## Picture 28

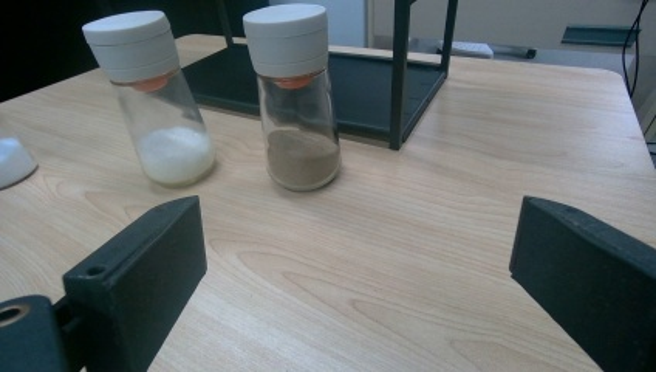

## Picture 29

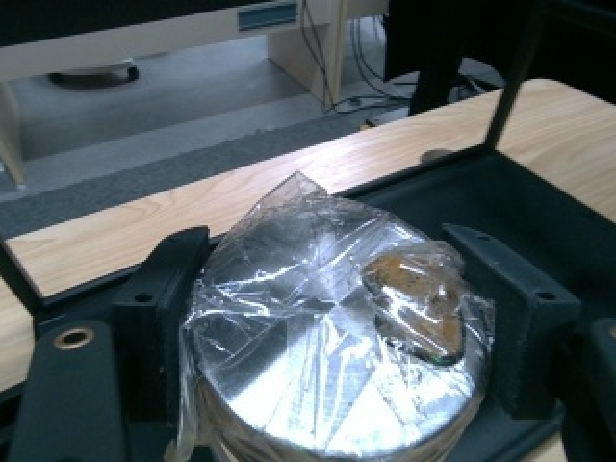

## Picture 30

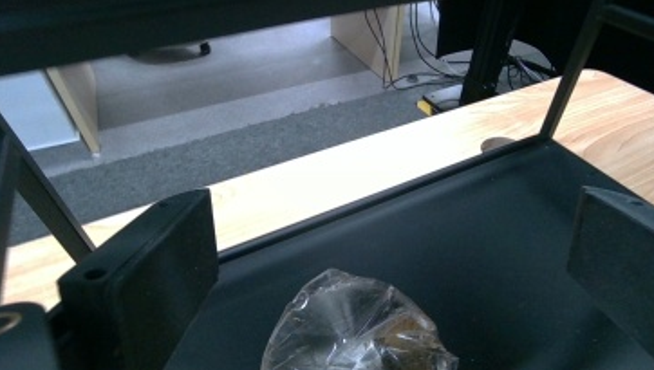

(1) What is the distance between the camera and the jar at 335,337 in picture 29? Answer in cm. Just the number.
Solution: 7.2
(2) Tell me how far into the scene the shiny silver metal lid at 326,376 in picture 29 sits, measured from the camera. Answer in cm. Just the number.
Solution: 6.9
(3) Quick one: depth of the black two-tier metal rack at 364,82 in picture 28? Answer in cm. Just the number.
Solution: 46.5
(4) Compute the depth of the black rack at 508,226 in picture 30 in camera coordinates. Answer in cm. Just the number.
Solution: 28.3
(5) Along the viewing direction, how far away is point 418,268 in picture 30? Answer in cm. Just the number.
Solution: 25.8
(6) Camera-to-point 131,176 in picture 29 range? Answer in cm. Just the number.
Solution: 143.8
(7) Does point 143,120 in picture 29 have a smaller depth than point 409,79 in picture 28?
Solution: No
